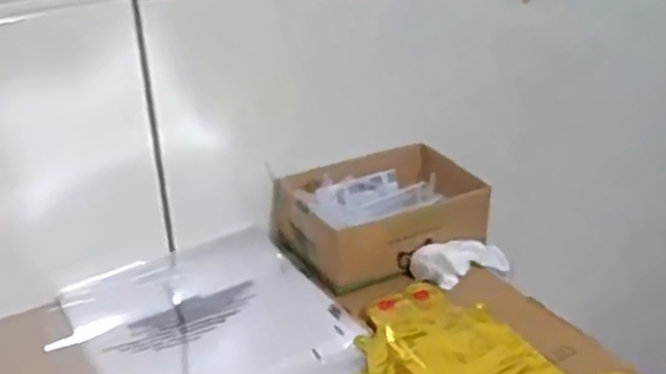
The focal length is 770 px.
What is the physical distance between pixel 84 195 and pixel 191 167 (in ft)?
0.33

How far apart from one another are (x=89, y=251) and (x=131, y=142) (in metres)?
0.11

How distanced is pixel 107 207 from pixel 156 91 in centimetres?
11.8

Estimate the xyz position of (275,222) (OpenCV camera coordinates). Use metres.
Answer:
(-0.058, 0.038, 0.809)

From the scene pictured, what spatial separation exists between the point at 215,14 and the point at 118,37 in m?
0.09

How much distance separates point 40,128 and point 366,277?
0.31 meters

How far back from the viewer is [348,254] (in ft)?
2.33

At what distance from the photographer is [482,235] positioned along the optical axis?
762 millimetres

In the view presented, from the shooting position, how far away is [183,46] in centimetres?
69.3

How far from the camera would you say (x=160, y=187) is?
740mm

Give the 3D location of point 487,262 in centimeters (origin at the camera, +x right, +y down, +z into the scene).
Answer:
(15.9, 7.8, 77.5)

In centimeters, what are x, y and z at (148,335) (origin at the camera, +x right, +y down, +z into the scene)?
(-15.7, 12.8, 66.9)

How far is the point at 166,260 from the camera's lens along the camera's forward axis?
2.539 ft

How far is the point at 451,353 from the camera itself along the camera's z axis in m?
0.64

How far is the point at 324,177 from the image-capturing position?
81.0cm

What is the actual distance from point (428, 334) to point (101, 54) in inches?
14.34

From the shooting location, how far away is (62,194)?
69.7 centimetres

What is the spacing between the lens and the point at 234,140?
759mm
